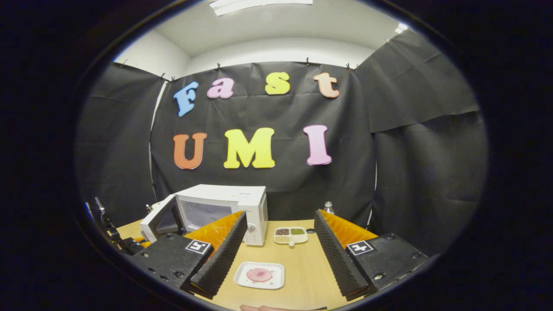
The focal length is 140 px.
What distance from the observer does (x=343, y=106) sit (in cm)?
85.4

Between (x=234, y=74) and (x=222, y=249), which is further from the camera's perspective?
(x=234, y=74)

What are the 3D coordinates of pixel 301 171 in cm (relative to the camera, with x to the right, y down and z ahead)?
(14.9, 9.5, 87.3)

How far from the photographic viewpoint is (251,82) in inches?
35.64

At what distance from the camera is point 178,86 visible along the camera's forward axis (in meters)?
0.816

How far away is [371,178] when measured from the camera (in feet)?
2.698

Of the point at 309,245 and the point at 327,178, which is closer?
the point at 309,245

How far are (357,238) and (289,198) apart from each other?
0.831 meters

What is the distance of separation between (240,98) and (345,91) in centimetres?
80.5

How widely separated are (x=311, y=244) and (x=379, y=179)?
2.208ft

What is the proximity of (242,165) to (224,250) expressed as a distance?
849mm

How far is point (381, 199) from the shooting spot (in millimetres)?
703

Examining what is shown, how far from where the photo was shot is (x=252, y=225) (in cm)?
46.9

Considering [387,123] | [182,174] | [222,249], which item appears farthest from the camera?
[182,174]

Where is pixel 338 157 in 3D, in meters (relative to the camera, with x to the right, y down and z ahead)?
(0.404, -0.009, 0.871)

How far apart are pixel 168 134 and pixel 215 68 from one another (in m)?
0.798

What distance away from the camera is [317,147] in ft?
2.867

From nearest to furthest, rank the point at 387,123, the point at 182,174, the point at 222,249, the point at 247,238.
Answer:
1. the point at 222,249
2. the point at 247,238
3. the point at 387,123
4. the point at 182,174

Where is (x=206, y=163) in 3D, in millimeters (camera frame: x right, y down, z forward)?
(-507, 39, 875)

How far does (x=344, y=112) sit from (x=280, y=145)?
538 millimetres

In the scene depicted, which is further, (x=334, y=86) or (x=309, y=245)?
(x=334, y=86)

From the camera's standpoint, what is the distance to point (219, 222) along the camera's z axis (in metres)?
0.108

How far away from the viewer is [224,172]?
0.885m
